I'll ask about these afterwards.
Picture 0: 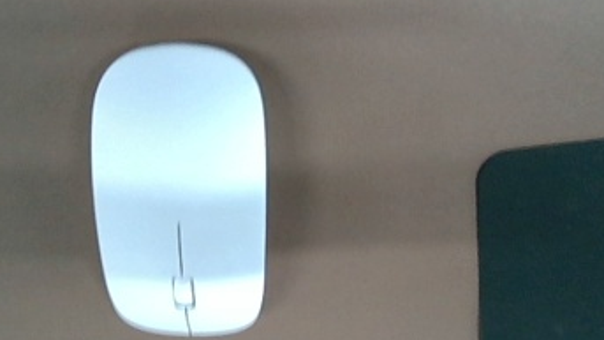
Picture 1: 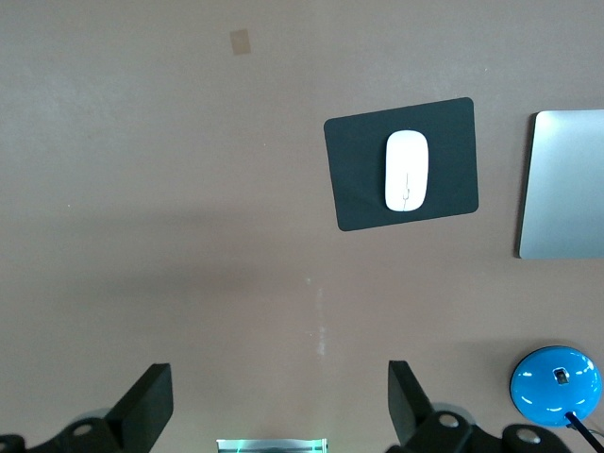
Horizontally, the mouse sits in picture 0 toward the left.
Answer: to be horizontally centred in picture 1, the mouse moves left.
